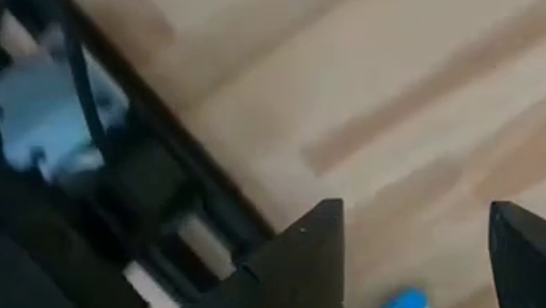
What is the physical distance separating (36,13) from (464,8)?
211 mm

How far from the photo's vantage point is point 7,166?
0.309m

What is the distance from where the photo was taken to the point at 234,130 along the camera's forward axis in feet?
0.992

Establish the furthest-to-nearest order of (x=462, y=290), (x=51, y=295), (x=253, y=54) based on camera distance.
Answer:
(x=462, y=290) → (x=253, y=54) → (x=51, y=295)

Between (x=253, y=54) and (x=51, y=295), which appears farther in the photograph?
(x=253, y=54)

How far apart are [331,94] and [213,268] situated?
0.141m

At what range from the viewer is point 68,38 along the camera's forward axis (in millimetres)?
278

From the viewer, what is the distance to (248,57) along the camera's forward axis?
0.281m

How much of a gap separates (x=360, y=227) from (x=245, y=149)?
81 mm

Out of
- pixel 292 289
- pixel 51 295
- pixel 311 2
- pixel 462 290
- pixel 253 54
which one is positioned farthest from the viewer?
pixel 462 290

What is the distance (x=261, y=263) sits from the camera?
7.8cm

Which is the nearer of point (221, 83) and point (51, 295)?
point (51, 295)

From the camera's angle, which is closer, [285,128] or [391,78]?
[391,78]

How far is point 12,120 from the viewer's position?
303 mm

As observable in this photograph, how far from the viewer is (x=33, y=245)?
19.2cm

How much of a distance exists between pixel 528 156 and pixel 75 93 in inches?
9.28

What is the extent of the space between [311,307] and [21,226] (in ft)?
0.490

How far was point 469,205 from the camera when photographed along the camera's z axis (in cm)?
28.3

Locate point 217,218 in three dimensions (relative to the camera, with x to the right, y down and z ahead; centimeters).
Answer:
(-2.9, 3.5, 30.4)

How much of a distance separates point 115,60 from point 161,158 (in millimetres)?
57

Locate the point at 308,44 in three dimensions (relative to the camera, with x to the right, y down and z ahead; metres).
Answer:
(0.019, -0.056, 0.269)

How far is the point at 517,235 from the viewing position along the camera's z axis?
8.3 centimetres

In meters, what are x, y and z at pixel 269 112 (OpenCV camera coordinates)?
(-0.001, -0.023, 0.292)
